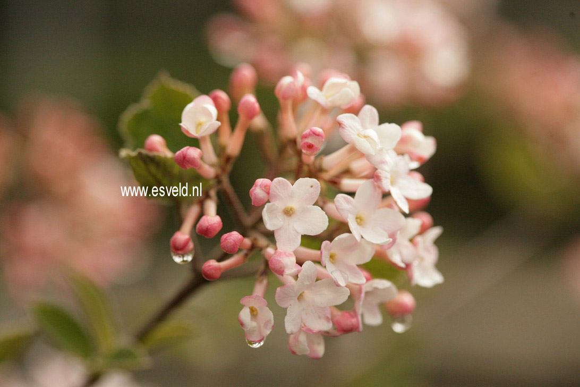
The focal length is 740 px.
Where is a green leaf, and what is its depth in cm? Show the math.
Location: (163, 174)
Edge pixels: (119, 154), (205, 190)
Span in pixels = sqrt((205 - 119)**2 + (190 - 154)**2) = 93 px
Real span ~ 1.7 cm
Depth = focal length * real span / span in pixels = 740 * 1.7 / 93 = 13.5 cm
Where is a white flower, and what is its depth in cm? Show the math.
Location: (293, 211)
Edge pixels: (288, 251), (298, 178)
Span in pixels = sqrt((298 - 288)**2 + (251 - 178)**2) = 74 px
Real span ~ 1.2 cm
Depth = focal length * real span / span in pixels = 740 * 1.2 / 74 = 12.0 cm
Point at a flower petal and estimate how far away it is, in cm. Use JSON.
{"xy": [310, 220], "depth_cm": 11.7}
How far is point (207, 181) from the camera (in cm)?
13.3
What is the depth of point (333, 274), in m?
0.116
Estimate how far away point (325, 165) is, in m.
0.133
